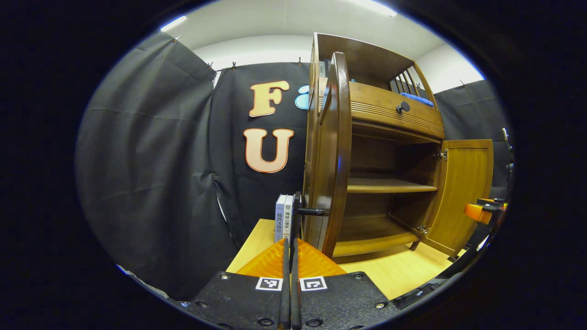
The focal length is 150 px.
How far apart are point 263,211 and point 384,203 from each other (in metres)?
0.827

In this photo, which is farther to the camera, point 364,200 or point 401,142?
point 364,200

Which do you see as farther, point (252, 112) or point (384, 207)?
point (252, 112)

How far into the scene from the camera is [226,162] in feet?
3.117

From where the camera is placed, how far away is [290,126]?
0.885 metres

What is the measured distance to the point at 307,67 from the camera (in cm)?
86.6

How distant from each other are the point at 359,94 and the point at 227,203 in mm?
1072

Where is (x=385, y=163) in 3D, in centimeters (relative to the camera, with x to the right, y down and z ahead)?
(52.5, -2.5, 71.8)

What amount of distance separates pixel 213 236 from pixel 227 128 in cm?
87.1

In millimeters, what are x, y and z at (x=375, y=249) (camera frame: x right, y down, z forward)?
(329, 372, 429)

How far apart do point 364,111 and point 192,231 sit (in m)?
1.095

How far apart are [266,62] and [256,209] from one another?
1322 millimetres

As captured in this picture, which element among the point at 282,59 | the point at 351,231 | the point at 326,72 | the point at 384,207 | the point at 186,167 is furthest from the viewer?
the point at 282,59

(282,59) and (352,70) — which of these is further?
(282,59)

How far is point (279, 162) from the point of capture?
0.918 meters

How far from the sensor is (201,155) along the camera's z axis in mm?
801

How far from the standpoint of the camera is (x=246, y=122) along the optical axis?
913mm

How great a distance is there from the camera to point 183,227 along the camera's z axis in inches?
24.41

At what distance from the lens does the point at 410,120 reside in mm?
354

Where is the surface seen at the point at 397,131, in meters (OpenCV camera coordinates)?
(0.335, -0.131, 0.373)

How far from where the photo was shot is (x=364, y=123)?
0.376 metres

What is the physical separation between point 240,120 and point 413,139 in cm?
101.3

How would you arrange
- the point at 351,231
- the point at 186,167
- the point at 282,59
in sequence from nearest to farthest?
the point at 351,231 → the point at 186,167 → the point at 282,59
